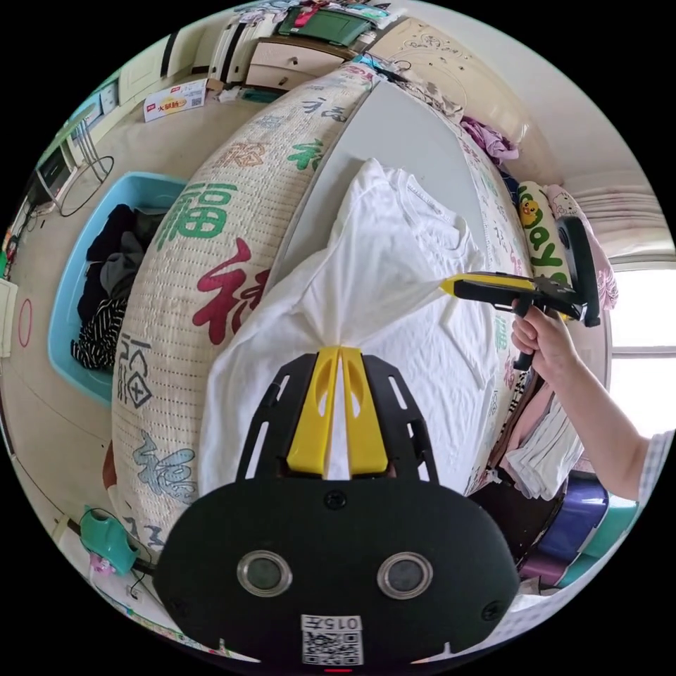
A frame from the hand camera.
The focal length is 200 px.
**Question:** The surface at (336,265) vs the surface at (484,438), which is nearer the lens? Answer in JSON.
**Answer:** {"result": "surface at (336,265)"}

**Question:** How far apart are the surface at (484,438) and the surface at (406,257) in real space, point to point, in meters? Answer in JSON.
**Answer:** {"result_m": 0.490}

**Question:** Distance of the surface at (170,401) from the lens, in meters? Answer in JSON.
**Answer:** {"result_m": 0.143}

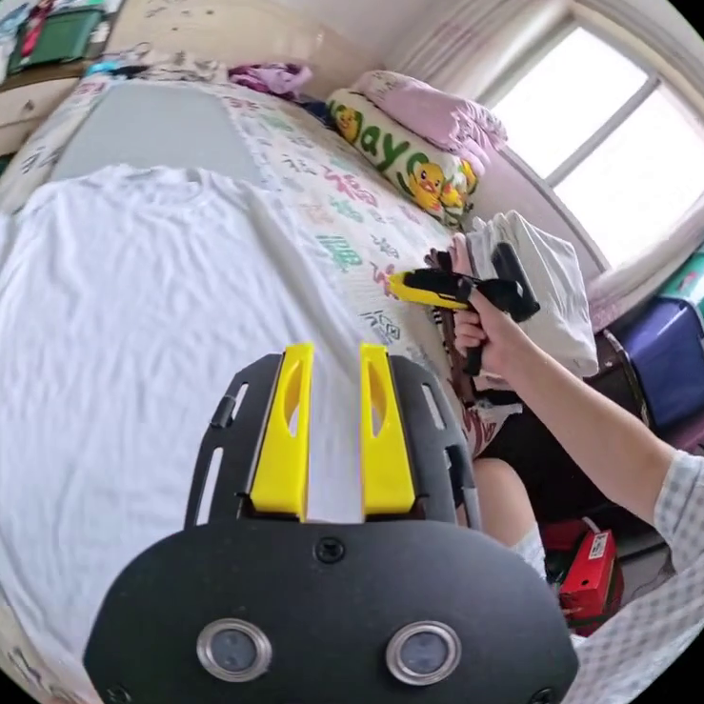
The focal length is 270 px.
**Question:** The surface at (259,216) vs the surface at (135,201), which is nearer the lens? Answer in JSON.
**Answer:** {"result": "surface at (135,201)"}

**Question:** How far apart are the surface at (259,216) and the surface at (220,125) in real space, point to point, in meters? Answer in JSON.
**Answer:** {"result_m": 0.514}

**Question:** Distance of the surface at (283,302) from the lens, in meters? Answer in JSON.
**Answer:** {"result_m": 0.350}

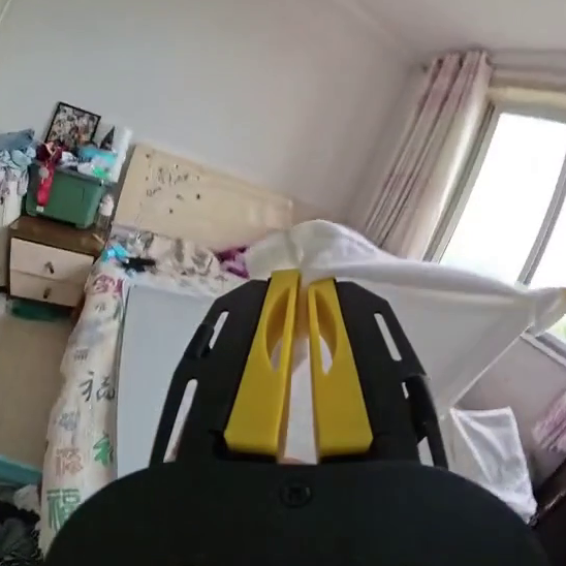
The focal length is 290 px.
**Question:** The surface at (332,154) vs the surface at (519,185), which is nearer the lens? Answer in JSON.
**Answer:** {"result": "surface at (519,185)"}

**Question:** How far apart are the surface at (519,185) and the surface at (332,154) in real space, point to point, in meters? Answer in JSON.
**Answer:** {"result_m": 1.583}

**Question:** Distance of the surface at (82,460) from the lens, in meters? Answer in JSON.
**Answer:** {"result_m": 0.546}

